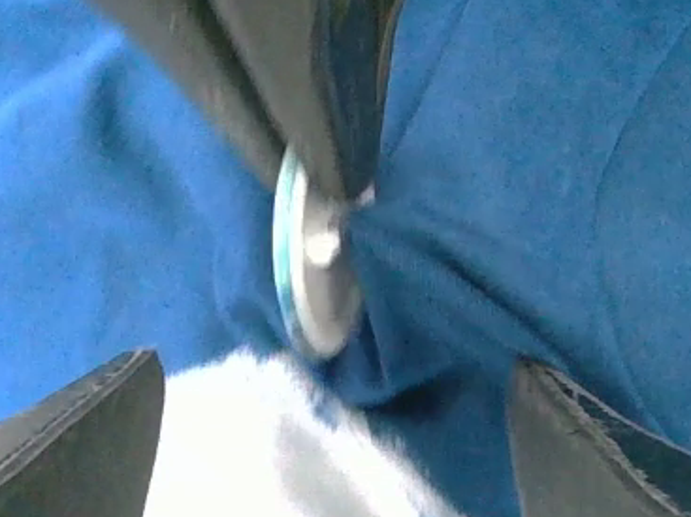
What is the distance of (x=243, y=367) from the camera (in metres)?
0.174

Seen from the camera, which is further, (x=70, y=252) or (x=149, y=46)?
(x=70, y=252)

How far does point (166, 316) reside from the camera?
180mm

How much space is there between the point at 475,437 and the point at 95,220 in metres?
0.093

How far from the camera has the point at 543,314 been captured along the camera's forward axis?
0.476ft

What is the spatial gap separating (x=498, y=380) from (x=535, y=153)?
0.043 meters

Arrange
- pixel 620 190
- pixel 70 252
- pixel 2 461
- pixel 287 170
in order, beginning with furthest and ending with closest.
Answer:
1. pixel 70 252
2. pixel 620 190
3. pixel 287 170
4. pixel 2 461

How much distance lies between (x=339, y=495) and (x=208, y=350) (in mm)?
42

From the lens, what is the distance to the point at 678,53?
0.146m

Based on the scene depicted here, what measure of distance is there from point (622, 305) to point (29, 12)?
5.51 inches

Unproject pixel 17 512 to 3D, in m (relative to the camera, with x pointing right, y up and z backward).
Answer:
(-0.036, -0.028, -0.089)

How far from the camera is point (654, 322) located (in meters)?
0.142

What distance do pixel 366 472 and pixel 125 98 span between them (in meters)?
0.090

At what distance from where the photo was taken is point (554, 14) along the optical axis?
0.152 metres

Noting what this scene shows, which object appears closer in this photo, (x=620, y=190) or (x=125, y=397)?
(x=125, y=397)

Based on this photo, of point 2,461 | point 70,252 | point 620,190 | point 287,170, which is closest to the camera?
point 2,461

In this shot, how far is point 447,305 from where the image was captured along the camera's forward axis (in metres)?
0.149

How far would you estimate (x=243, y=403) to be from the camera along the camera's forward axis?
17.4 centimetres

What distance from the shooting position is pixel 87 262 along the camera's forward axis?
7.24 inches

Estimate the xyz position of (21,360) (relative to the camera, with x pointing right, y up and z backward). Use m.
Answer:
(-0.076, -0.024, -0.191)

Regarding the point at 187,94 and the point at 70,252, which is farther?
the point at 70,252

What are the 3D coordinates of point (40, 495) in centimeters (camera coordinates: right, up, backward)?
(-3.6, -2.8, -9.5)

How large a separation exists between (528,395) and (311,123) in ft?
0.192
